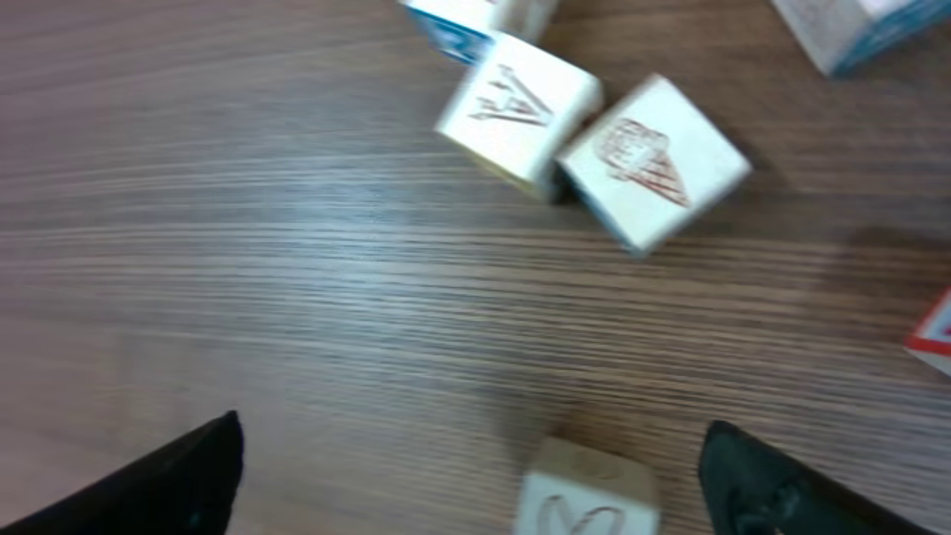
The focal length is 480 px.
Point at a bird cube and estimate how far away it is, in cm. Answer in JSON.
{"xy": [651, 164], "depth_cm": 11.1}
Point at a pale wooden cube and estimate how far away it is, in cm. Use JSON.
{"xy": [523, 103], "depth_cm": 12.1}
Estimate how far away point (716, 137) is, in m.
0.107
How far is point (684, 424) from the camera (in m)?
0.133
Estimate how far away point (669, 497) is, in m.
0.133
